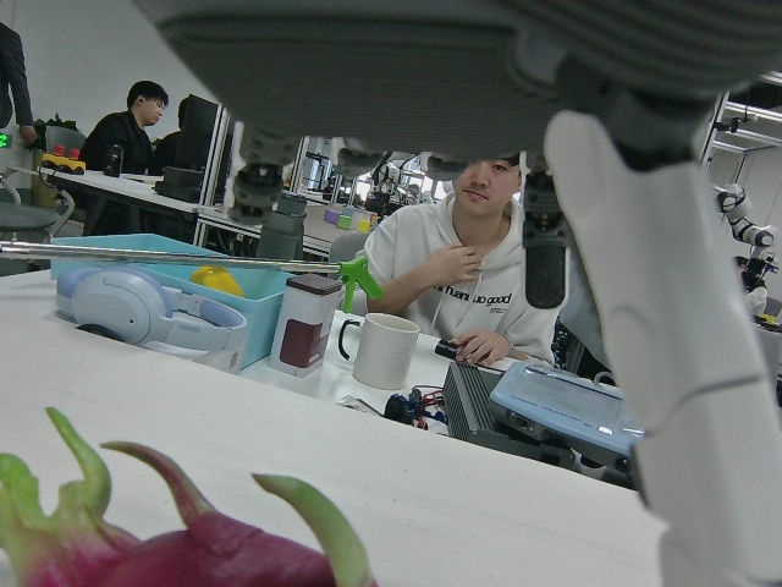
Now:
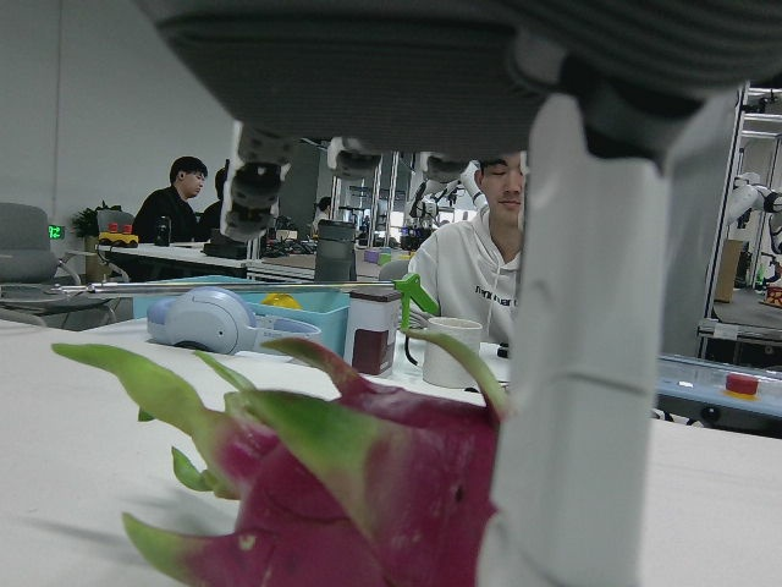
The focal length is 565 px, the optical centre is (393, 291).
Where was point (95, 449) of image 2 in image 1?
out of view
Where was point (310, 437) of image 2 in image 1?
out of view
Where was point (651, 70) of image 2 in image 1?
on the gripper
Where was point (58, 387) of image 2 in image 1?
out of view
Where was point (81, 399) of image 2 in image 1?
out of view
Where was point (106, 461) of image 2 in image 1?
out of view
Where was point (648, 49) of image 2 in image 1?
on the gripper
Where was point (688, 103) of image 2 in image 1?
on the gripper
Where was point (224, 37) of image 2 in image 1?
on the gripper
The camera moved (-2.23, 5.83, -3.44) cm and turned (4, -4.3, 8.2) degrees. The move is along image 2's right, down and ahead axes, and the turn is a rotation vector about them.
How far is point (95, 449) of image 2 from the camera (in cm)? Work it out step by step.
In image 1: out of view, so can't triangulate
Depth: about 34.4 cm
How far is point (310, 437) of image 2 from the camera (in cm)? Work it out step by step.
In image 1: out of view, so can't triangulate
Depth: about 13.8 cm
